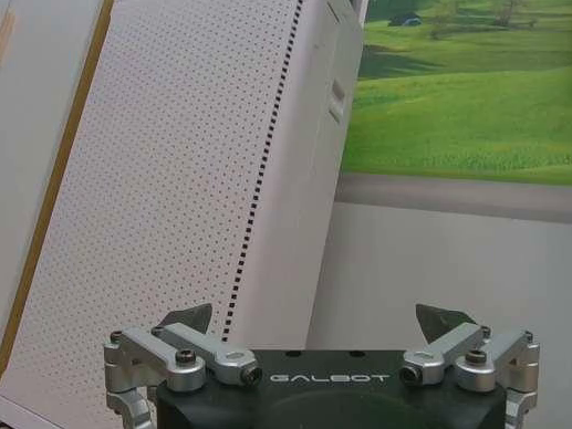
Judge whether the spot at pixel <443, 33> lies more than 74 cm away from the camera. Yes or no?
yes
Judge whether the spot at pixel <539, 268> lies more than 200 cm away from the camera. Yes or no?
no
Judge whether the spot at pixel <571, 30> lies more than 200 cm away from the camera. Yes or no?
no
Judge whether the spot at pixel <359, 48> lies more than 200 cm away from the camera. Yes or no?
no
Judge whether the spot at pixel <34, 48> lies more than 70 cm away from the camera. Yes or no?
yes
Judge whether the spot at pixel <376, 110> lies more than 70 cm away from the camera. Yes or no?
yes
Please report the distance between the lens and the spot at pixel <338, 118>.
~93.8 cm
